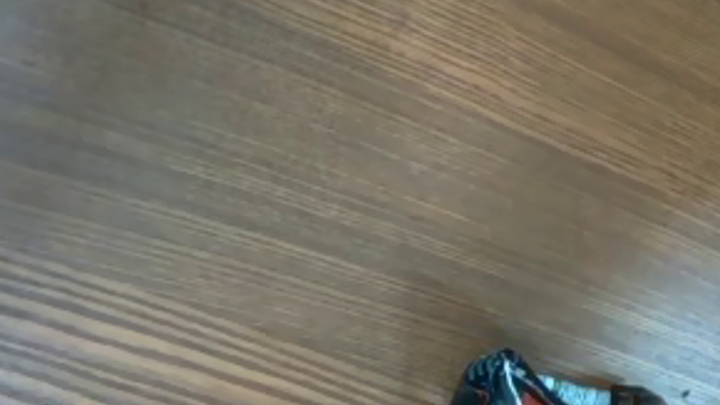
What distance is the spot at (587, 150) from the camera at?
Roughly 364 mm.
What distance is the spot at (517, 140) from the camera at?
Roughly 357 mm.
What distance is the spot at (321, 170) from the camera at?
Roughly 340 mm.
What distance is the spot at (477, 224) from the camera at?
Roughly 355 mm.
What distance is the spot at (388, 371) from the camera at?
Roughly 349 mm.
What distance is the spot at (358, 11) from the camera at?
Roughly 341 mm.
